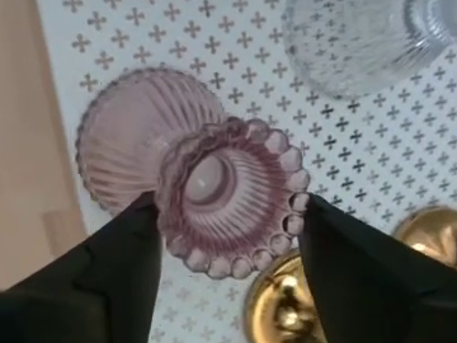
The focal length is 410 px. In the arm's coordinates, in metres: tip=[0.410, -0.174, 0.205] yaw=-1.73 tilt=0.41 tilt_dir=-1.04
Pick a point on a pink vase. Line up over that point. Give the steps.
Pink vase: at (255, 187)
Going straight down, the gripper lands at: (232, 209)
Offset right in the picture ~ 0.001 m
Offset up in the picture ~ 0.009 m
Picture right, in the arm's axes = (cos(yaw), sin(yaw)) = (cos(-1.73), sin(-1.73)) = (-0.159, -0.987)
Picture up, in the arm's axes = (-sin(yaw), cos(yaw)) = (0.987, -0.159)
Move = offset right * picture right + offset up * picture up = 0.001 * (-0.159, -0.987) + 0.009 * (0.987, -0.159) = (0.009, -0.002) m
Goal = tip + move = (0.410, -0.174) + (0.009, -0.002) = (0.419, -0.176) m
Distance to move = sqrt(0.009**2 + (-0.002)**2) = 0.009 m
Lined up to begin with (within 0.02 m)? 0.009 < 0.02, so yes
